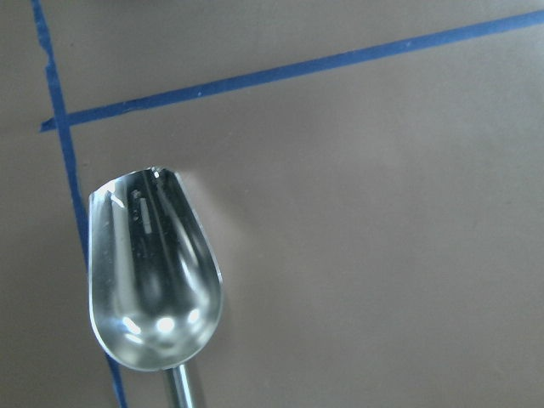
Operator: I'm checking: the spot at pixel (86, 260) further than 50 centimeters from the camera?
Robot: nope
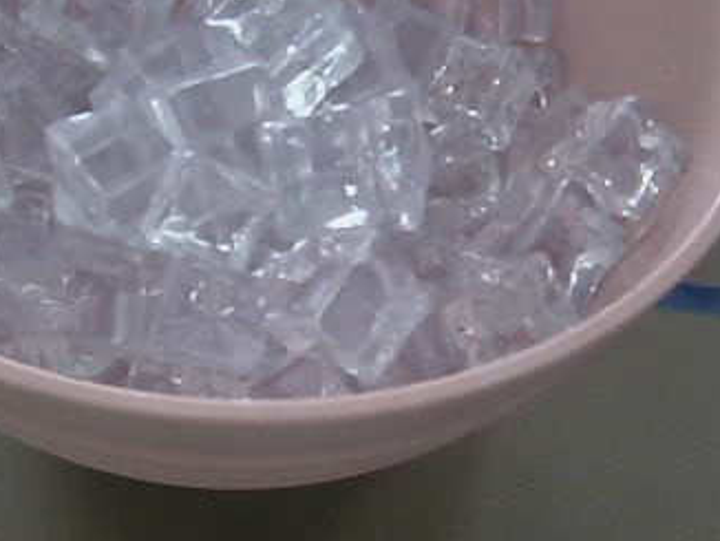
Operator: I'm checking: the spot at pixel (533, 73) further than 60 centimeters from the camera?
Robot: nope
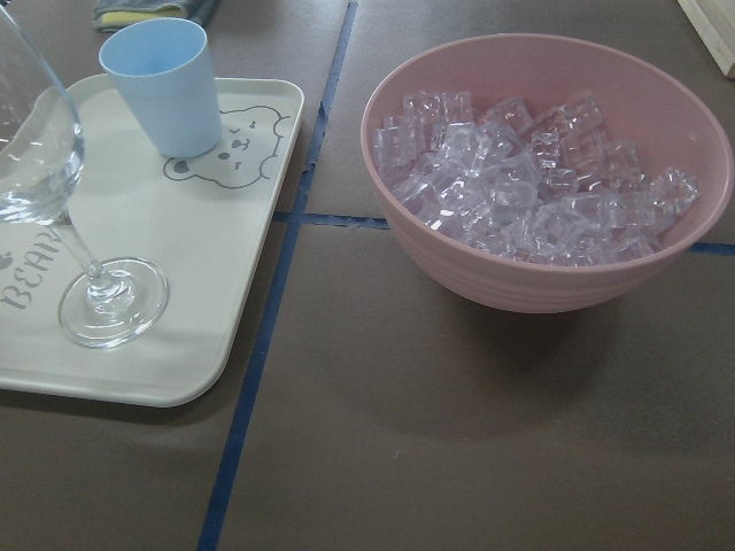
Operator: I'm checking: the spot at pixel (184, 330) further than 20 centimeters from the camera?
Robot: yep
